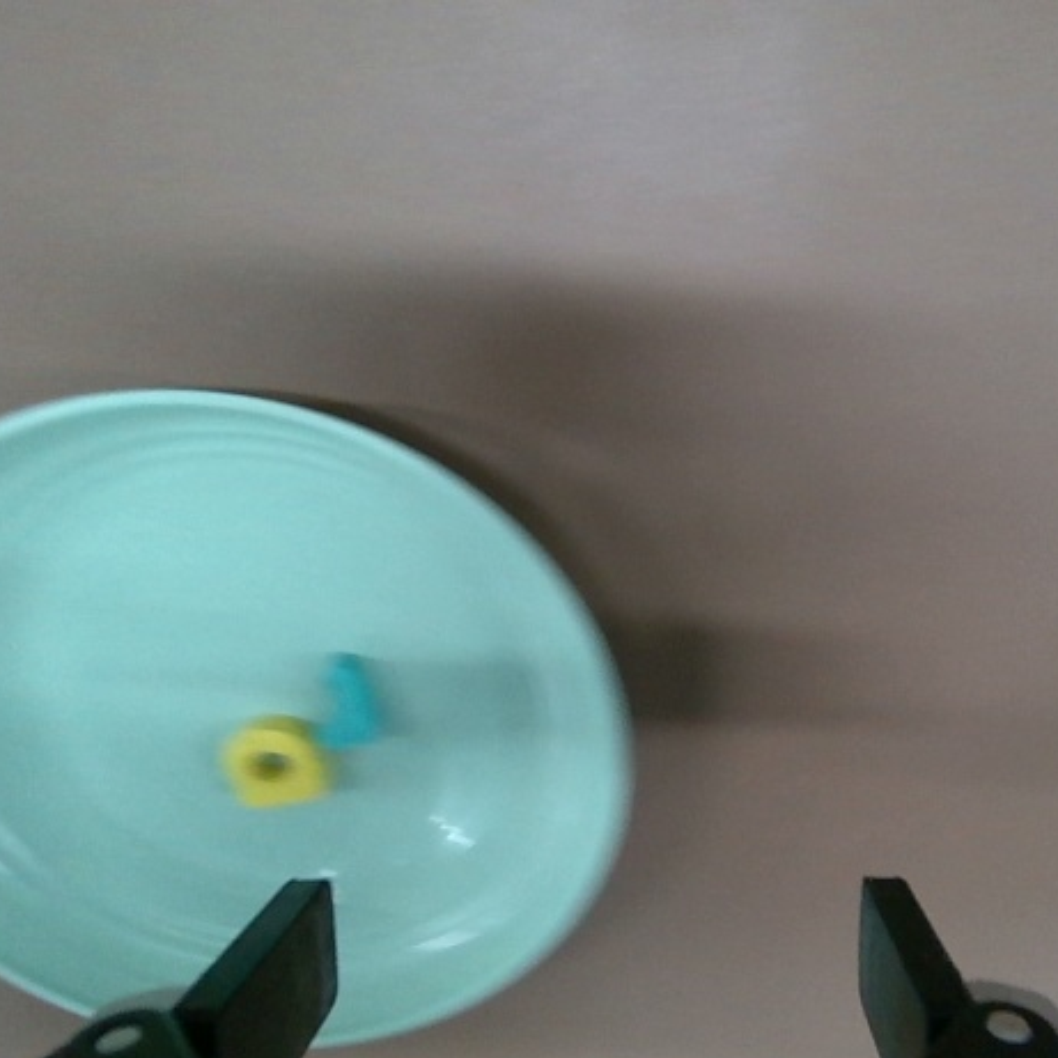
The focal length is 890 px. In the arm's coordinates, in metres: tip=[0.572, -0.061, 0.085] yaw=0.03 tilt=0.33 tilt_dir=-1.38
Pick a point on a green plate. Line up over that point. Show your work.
Green plate: at (51, 600)
Spot straight below the gripper: (599, 692)
Gap right in the picture ≈ -0.140 m
Gap up in the picture ≈ 0.025 m
Picture right, in the arm's axes = (cos(yaw), sin(yaw)) = (cos(0.03), sin(0.03)) = (1.000, 0.030)
Picture up, in the arm's axes = (-sin(yaw), cos(yaw)) = (-0.030, 1.000)
Move = gap right × picture right + gap up × picture up = -0.140 × (1.000, 0.030) + 0.025 × (-0.030, 1.000) = (-0.141, 0.021) m
Target = tip + move = (0.572, -0.061) + (-0.141, 0.021) = (0.431, -0.040) m
Length of the move = √((-0.141)² + 0.021²) = 0.143 m
Lined up before the move (within 0.02 m)? 0.143 ≥ 0.02, so no
